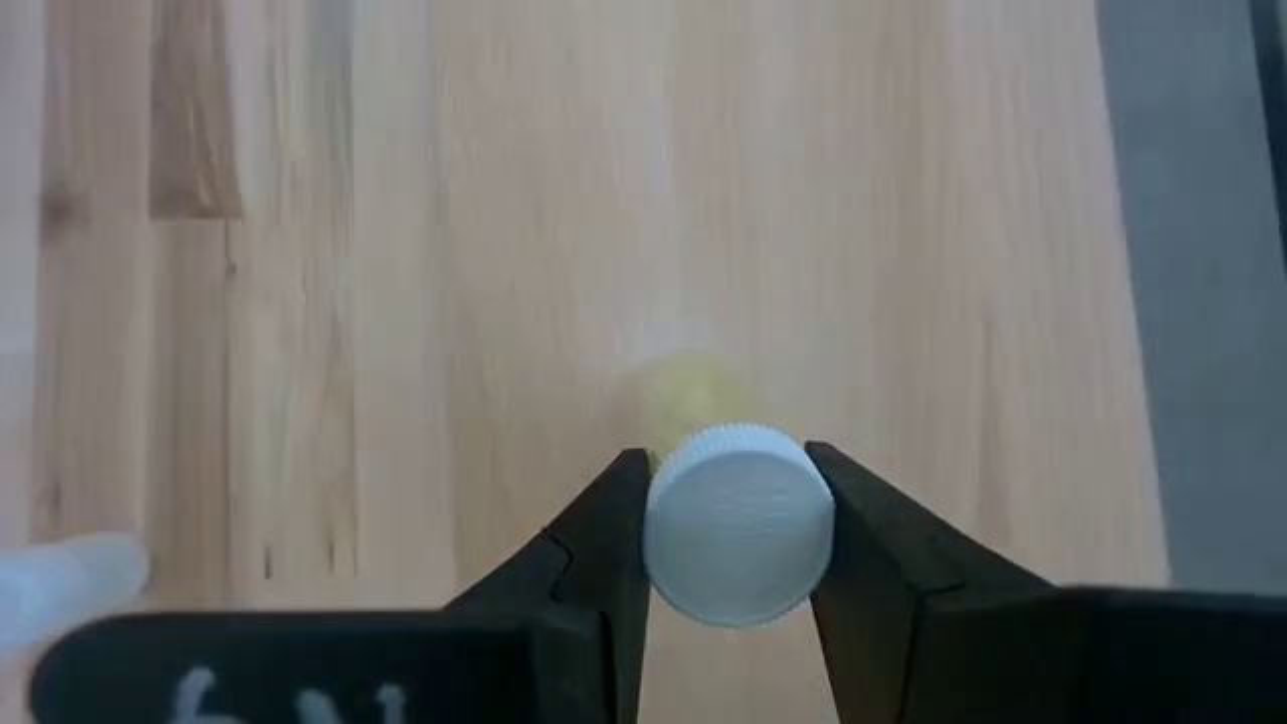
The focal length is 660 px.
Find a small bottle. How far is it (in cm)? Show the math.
Position in the image: (739, 515)
Opposite edges: (650, 492), (827, 487)
Apparent span = √((827 − 650)² + (492 − 487)²) = 177 px
True span ≈ 2.3 cm
Distance = focal length × true span / apparent span = 660 × 2.3 / 177 = 8.6 cm
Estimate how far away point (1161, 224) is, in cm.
122.1
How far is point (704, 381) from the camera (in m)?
0.173
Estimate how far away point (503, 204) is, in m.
0.168
